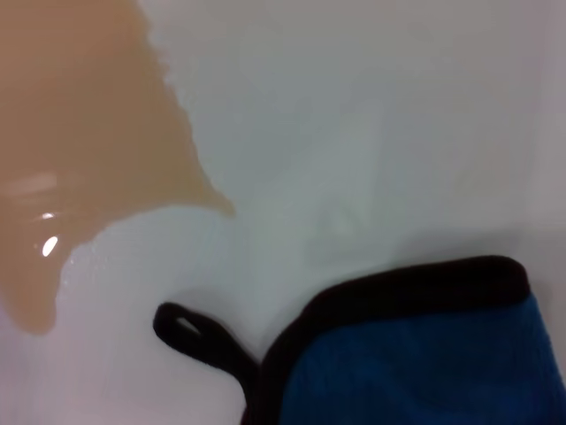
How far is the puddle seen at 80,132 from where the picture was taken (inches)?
7.4 inches

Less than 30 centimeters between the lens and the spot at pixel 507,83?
Yes

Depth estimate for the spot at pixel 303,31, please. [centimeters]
18.2 centimeters

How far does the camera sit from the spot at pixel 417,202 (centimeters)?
19.2 centimeters

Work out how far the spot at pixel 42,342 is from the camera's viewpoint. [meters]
0.197 meters

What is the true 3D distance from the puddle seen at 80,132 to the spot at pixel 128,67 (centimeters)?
2.8 centimeters

